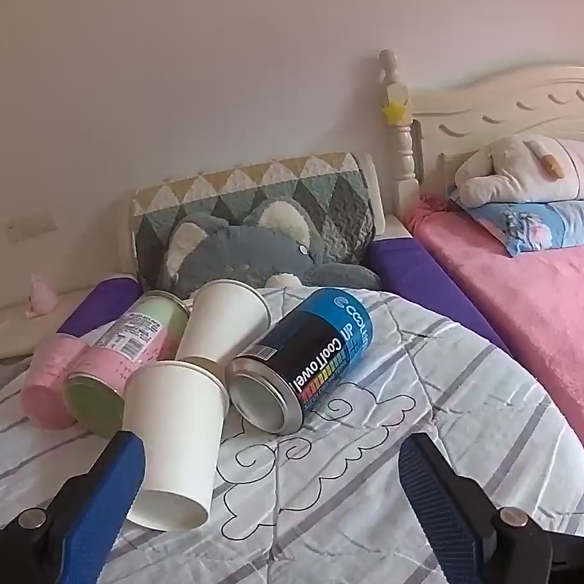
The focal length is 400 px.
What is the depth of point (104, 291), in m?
0.986
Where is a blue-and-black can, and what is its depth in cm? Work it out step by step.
Location: (303, 358)
Edges: (267, 331), (333, 386)
Size in the image = sqrt((333 - 267)^2 + (386 - 331)^2) = 86 px
True size: about 5.8 cm
Distance = focal length * true size / size in the image = 400 * 5.8 / 86 = 27.0 cm
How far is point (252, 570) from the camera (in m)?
0.183
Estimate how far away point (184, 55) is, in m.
0.967
